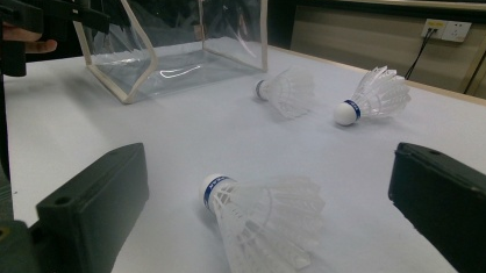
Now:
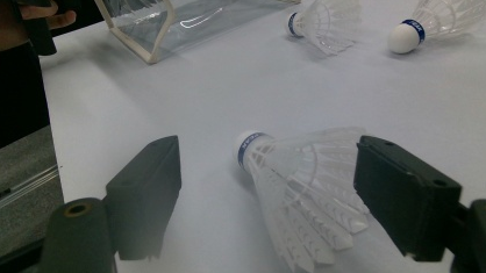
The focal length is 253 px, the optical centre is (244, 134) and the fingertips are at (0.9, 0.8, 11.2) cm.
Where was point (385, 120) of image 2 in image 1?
[329, 176]
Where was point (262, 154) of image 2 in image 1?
[228, 193]
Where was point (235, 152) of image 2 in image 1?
[201, 192]
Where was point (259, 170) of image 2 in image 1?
[224, 206]
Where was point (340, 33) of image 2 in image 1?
[297, 102]
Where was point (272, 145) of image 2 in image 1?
[236, 187]
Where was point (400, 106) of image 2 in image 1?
[341, 166]
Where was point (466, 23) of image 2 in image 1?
[388, 109]
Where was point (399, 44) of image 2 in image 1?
[342, 118]
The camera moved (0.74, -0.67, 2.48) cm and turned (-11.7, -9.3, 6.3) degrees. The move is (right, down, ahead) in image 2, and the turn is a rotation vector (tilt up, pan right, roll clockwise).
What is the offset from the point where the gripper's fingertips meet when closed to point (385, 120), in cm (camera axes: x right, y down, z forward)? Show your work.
Match in image 1: (329, 176)
Lens distortion: small
Corrected for the turn = (329, 176) rotated by (11.7, 9.3, -6.3) degrees = (378, 113)
Shift in x = 378 - 385 = -7 px, too small to triangulate
Estimated depth ~ 17.4 cm
Right of the camera = (x - centre x) * depth / focal length = (385 - 244) * 17.4 / 253 = 9.7 cm
Down from the camera = (y - centre y) * depth / focal length = (120 - 134) * 17.4 / 253 = -1.0 cm
Offset = (right, down, depth) - fingertips = (9.7, -1.0, 17.4) - (0.9, 0.8, 11.2) = (8.8, -1.8, 6.2) cm
Between the fingers? no
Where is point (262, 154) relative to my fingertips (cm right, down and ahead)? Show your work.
Match in image 1: (228, 193)
Lens distortion: small
Corrected for the turn = (228, 193) rotated by (11.7, 9.3, -6.3) degrees = (273, 140)
Shift in y = 140 - 154 = -14 px
Pixels from centre = 140 - 134 = 6 px
Depth = (focal length * move down - pixels from centre * move ahead) / shift = (253 * (-0.67) - 6 * 2.48) / (-14) = (-169.51 - 14.88) / (-14) = -184.39 / (-14) = 13.2 cm
Right of the camera = (x - centre x) * depth / focal length = (262 - 244) * 13.2 / 253 = 0.9 cm
Down from the camera = (y - centre y) * depth / focal length = (154 - 134) * 13.2 / 253 = 1.0 cm
Offset = (right, down, depth) - fingertips = (0.9, 1.0, 13.2) - (0.9, 0.8, 11.2) = (0.0, 0.2, 2.0) cm
Between the fingers? no
